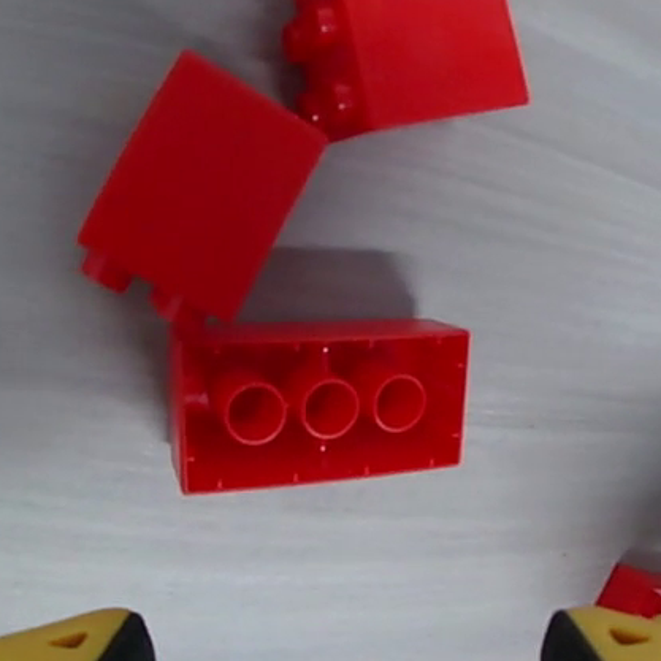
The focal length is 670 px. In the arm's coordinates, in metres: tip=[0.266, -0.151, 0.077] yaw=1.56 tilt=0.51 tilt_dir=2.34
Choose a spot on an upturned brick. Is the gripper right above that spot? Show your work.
Upturned brick: pixel (319, 405)
Going straight down, the gripper lands at: (224, 502)
Gap right in the picture: about 0.016 m
Gap up in the picture: about 0.027 m
Picture right, in the arm's axes = (cos(yaw), sin(yaw)) = (cos(1.56), sin(1.56)) = (0.011, 1.000)
Picture up, in the arm's axes = (-sin(yaw), cos(yaw)) = (-1.000, 0.011)
Move = gap right * picture right + gap up * picture up = 0.016 * (0.011, 1.000) + 0.027 * (-1.000, 0.011) = (-0.027, 0.016) m
Goal = tip + move = (0.266, -0.151) + (-0.027, 0.016) = (0.239, -0.135) m
Length of the move = sqrt((-0.027)^2 + 0.016^2) = 0.031 m
Lined up (within 0.02 m)? 0.031 >= 0.02, so no
